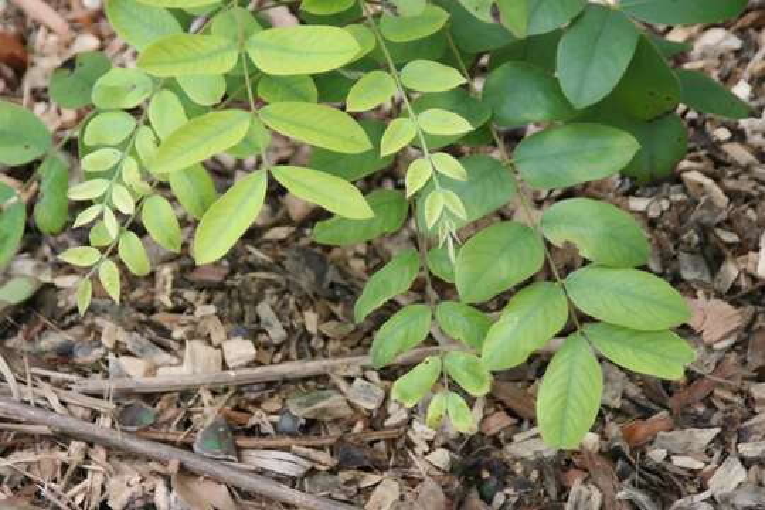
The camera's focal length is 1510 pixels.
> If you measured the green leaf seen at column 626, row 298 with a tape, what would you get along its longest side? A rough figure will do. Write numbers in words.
Two inches.
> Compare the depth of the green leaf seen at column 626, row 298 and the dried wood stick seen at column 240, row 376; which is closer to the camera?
The green leaf.
